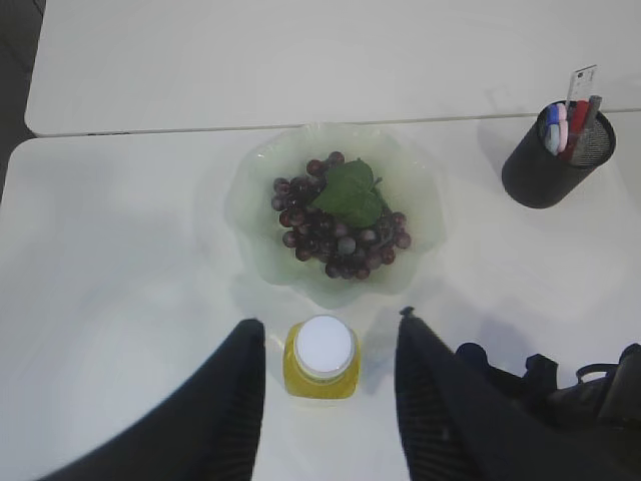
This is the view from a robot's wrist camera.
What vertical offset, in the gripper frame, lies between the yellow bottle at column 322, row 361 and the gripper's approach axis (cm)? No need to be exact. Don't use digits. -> down thirteen centimetres
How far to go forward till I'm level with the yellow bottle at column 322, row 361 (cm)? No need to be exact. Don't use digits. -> seventeen centimetres
